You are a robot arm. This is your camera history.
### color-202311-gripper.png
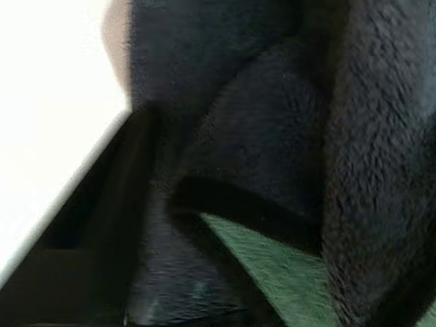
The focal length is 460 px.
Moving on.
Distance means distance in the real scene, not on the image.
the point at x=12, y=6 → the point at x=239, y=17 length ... 10.3 cm
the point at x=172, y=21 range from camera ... 10.5 cm
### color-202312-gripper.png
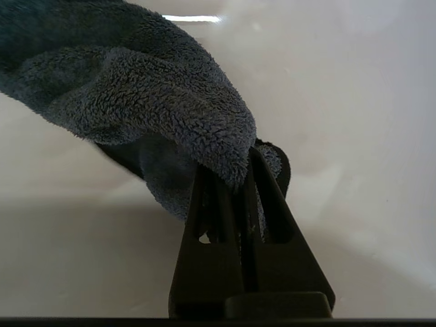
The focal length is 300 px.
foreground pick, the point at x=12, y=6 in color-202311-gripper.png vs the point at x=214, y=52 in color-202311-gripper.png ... the point at x=214, y=52 in color-202311-gripper.png
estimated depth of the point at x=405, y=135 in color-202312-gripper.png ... 21.1 cm
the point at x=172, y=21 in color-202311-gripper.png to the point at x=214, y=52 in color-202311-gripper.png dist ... 1.2 cm
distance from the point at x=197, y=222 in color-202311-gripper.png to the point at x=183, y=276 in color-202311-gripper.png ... 1.9 cm
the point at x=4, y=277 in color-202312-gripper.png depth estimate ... 19.4 cm
